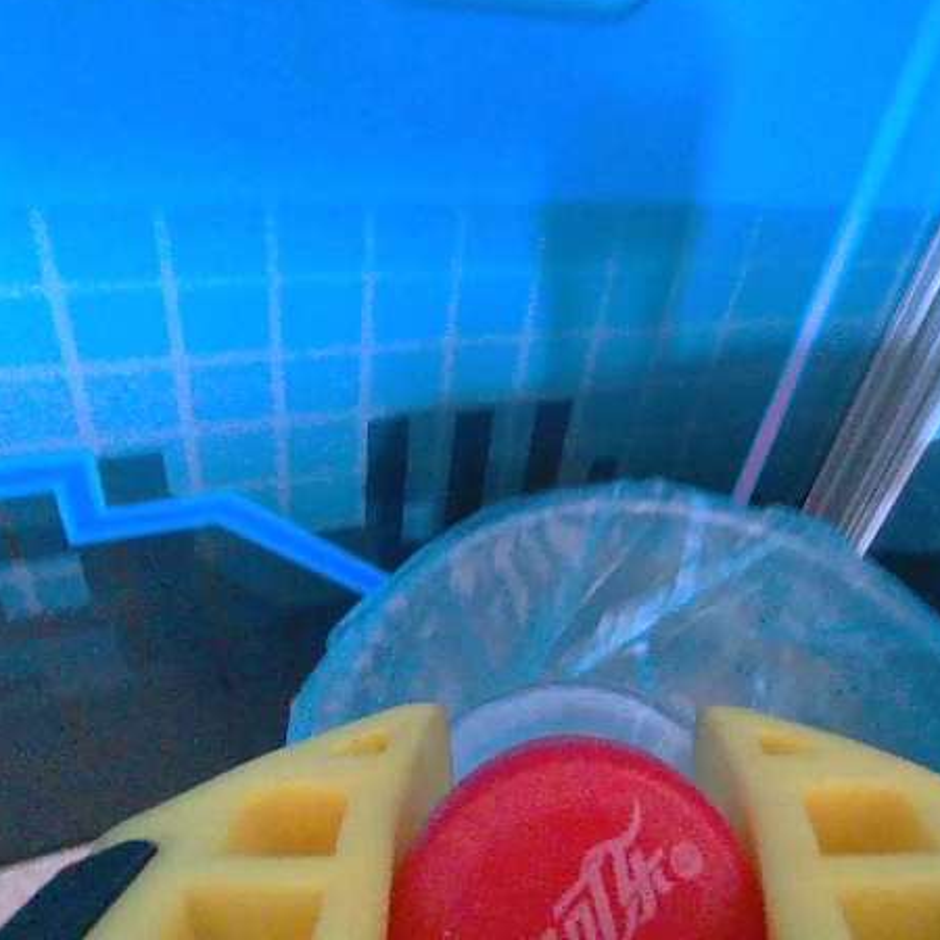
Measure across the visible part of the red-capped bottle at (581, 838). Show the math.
Actual size ≈ 2.6 cm
Edge pixels: (420, 838), (738, 838)
Size in pixels = 738 − 420 = 318 px
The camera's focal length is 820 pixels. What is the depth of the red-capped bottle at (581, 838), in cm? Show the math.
Depth = focal length × actual size ÷ size in pixels = 820 × 2.6 ÷ 318 = 6.7 cm
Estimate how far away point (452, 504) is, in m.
0.437
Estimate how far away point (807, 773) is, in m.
0.073
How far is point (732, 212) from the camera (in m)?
0.386
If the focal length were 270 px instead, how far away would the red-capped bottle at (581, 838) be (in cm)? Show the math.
Depth = focal length × actual size ÷ size in pixels = 270 × 2.6 ÷ 318 = 2.2 cm
